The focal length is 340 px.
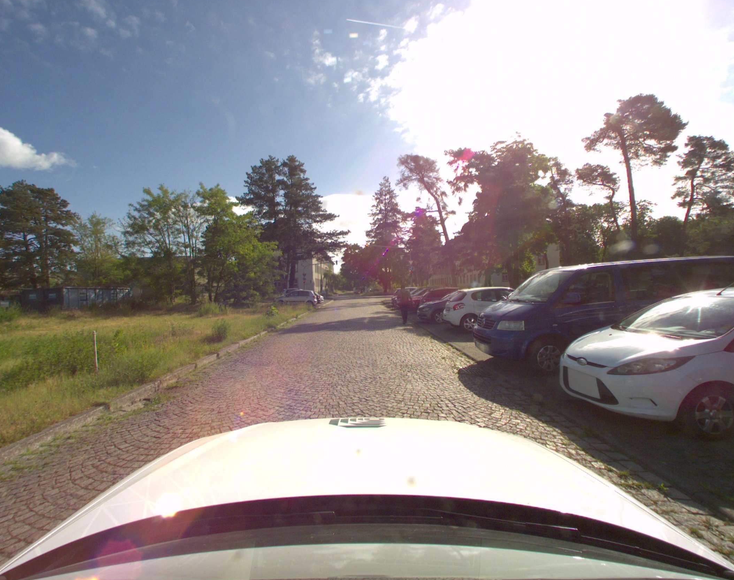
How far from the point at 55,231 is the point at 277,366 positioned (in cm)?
6312

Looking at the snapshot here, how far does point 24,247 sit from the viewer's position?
154 feet

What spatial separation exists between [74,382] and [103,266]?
5705 cm

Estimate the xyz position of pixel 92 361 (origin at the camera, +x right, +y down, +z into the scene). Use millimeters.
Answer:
(-5006, 1287, 5930)

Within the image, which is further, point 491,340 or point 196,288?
point 196,288

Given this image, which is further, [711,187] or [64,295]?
[711,187]

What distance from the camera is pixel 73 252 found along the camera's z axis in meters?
52.1

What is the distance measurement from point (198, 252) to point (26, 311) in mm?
10825

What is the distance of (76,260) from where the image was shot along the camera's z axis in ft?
156

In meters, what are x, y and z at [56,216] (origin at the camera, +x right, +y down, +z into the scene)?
(-49.56, -11.51, 51.61)

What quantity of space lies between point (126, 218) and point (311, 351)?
25804mm

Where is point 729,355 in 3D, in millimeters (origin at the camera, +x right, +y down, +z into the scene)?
(3729, 668, 3676)

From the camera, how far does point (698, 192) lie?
50.5 m

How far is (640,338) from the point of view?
421 cm

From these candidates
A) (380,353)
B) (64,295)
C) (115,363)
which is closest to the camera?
(115,363)

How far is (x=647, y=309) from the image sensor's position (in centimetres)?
502

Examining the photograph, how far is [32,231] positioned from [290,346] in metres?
60.3

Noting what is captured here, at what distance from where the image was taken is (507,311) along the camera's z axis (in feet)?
20.8

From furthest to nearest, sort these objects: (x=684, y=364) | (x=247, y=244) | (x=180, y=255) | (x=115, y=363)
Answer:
(x=247, y=244) → (x=180, y=255) → (x=115, y=363) → (x=684, y=364)

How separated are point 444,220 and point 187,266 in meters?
32.7

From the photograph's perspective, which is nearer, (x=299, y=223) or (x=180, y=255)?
(x=180, y=255)

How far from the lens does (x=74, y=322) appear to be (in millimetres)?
16641

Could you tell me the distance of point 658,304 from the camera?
501 cm
